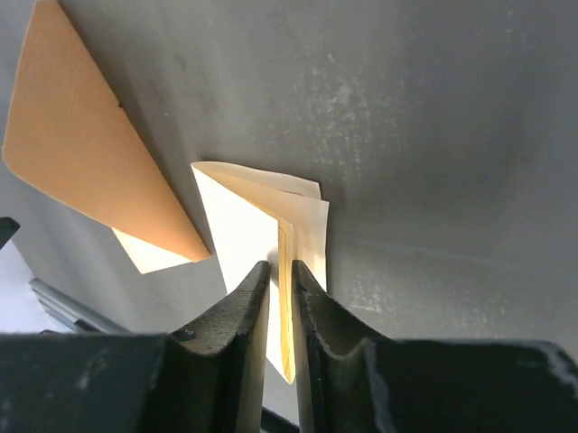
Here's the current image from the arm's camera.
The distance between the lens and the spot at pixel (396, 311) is 155 mm.
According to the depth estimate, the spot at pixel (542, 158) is 96 mm from the camera.
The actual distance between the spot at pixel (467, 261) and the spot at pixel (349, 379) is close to 97 mm.
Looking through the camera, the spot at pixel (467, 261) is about 124 mm away.
